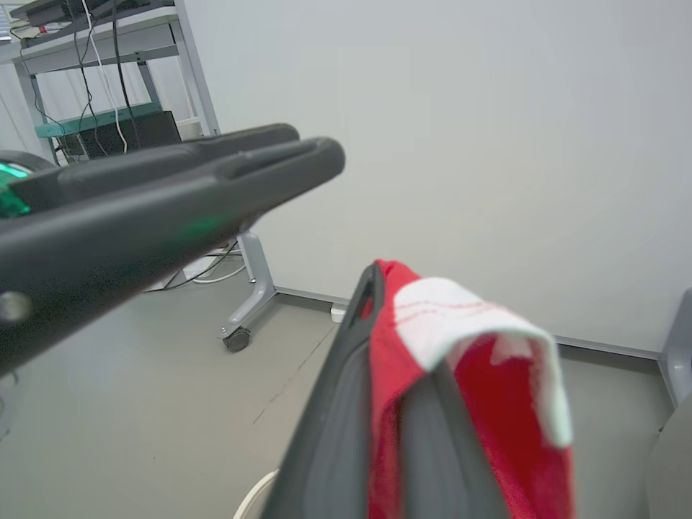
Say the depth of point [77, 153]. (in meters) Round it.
1.54 meters
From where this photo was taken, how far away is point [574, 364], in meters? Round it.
0.70 meters
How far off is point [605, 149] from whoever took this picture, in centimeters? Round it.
49 centimeters
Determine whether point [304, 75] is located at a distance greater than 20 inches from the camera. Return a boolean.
true
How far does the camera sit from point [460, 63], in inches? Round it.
21 inches
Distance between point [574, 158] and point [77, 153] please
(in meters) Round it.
1.80 meters
